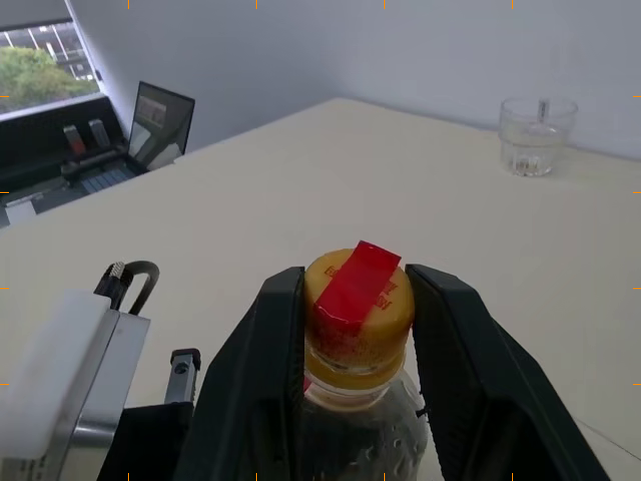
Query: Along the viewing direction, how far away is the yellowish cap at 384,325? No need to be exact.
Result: 81 mm
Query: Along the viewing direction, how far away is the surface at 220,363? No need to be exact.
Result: 65 mm
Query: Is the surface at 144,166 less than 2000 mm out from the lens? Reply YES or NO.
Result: YES
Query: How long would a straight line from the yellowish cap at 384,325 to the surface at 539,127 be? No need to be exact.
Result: 477 mm
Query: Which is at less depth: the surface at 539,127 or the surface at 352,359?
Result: the surface at 352,359
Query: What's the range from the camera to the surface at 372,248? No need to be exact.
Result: 95 mm
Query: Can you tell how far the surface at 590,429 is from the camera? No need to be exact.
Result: 231 mm
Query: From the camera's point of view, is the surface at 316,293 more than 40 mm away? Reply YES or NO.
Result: YES
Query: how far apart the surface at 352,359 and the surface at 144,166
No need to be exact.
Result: 973 mm
